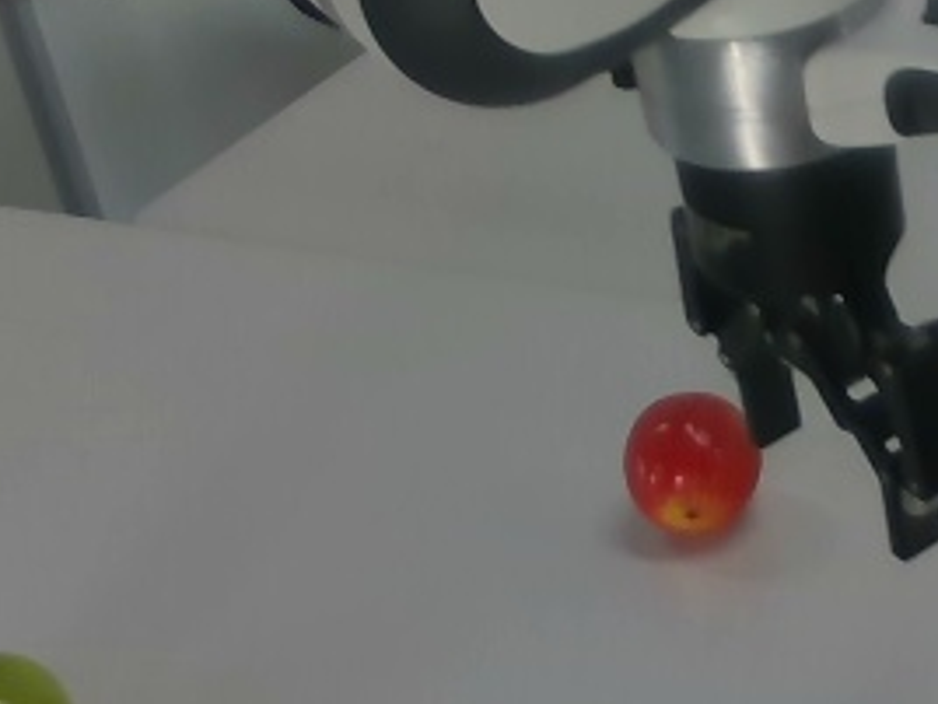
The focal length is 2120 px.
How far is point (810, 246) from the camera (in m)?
0.69
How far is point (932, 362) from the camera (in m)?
0.70
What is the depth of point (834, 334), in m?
0.72
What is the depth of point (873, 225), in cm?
70.4
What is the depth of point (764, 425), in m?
0.83
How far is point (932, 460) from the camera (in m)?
0.72
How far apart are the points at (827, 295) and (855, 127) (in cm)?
7.5
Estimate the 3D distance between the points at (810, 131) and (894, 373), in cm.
8.7
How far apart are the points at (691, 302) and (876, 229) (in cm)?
12.7
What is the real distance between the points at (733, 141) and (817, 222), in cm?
4.4
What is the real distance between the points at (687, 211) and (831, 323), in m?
0.06
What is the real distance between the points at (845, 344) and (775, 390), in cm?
10.8
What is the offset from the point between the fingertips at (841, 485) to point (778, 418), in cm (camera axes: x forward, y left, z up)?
2.6, 2.4, 2.5
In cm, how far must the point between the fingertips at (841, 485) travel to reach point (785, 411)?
4.4
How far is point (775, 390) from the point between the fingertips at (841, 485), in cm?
4.8
